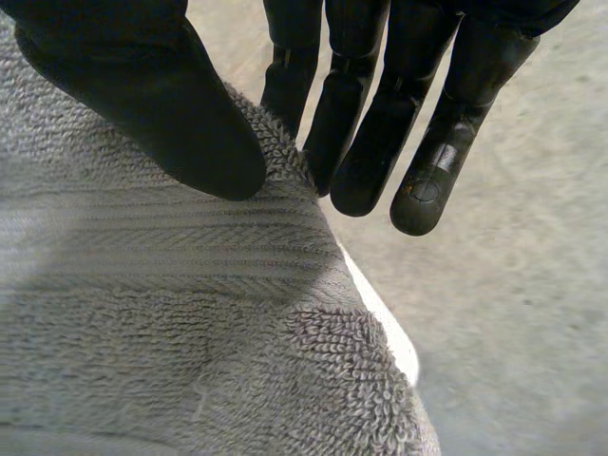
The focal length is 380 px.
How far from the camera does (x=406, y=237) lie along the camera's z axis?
680 millimetres

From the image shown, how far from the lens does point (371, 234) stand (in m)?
0.701

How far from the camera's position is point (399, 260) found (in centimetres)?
69.2

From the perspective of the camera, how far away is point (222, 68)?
0.751m

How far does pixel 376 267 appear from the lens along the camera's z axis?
28.03 inches

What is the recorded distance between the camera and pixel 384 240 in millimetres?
695

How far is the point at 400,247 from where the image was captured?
0.686 m
